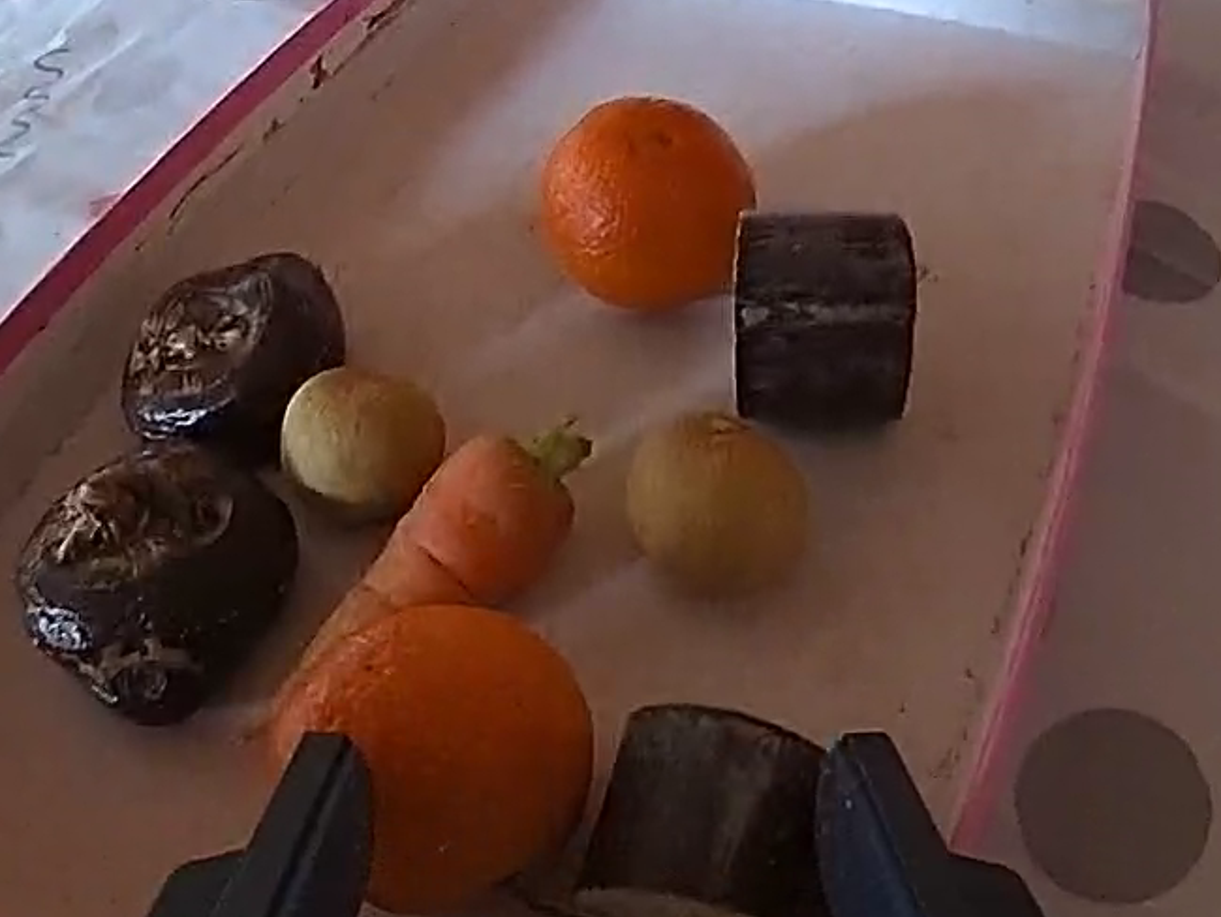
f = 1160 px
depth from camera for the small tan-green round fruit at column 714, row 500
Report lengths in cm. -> 16 cm from the camera.
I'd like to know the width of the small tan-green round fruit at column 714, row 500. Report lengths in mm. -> Close to 26 mm.
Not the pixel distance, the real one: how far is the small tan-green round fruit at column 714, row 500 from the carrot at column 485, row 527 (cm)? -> Looks like 3 cm.
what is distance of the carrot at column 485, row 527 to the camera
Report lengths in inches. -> Approximately 7 in.
